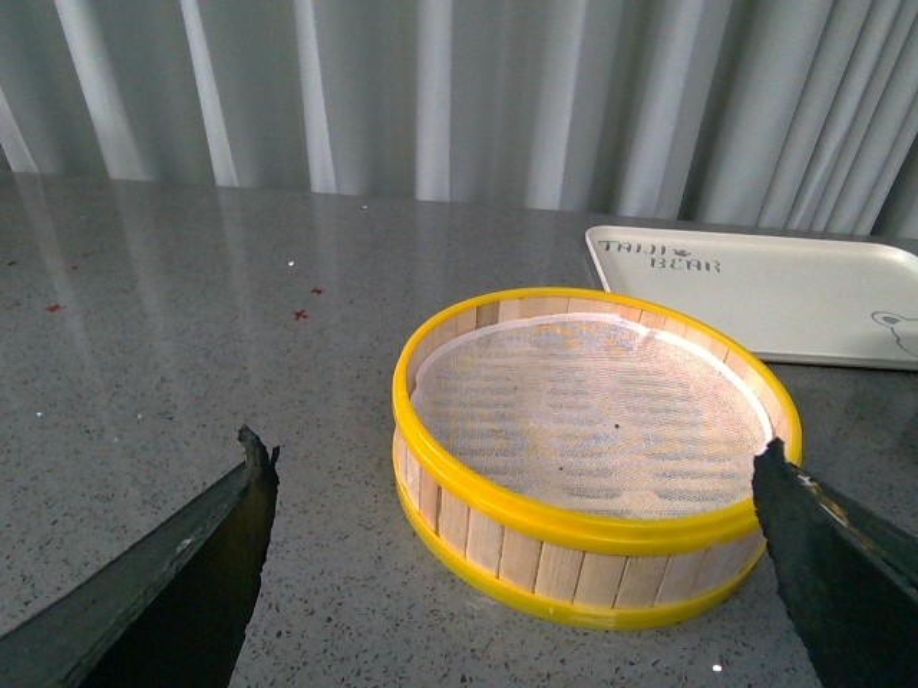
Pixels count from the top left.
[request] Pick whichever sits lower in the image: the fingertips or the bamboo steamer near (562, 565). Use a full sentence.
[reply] The bamboo steamer near (562, 565) is lower in the image.
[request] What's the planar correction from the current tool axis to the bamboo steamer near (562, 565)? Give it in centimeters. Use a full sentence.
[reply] The sideways and vertical offset from the gripper's axis to the bamboo steamer near (562, 565) is 3.6cm right and 13.3cm down.
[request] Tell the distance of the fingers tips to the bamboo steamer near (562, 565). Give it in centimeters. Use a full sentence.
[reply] The distance separating the bamboo steamer near (562, 565) from the fingertips is 16.4cm.
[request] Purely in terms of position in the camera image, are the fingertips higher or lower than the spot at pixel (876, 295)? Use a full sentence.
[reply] In the camera image, the fingertips appear lower than the spot at pixel (876, 295).
